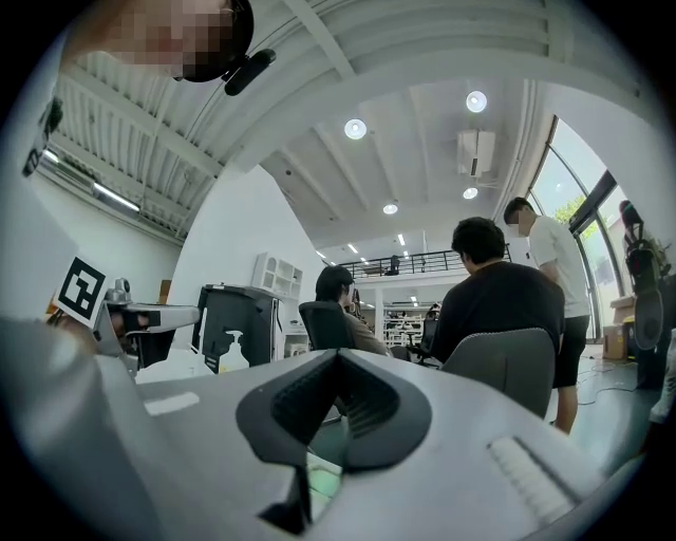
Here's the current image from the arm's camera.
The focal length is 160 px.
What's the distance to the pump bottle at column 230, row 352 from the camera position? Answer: 41.8 centimetres
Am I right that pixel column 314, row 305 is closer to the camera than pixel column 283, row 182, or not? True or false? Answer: true
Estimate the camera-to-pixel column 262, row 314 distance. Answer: 115.6 centimetres
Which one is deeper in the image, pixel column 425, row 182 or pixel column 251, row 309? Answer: pixel column 425, row 182
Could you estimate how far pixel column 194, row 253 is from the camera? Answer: 110.6 centimetres
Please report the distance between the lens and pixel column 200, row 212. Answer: 115.1 centimetres
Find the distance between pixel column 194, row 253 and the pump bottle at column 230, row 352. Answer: 120.4 centimetres
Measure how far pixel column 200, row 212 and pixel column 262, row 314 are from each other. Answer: 110.7 centimetres
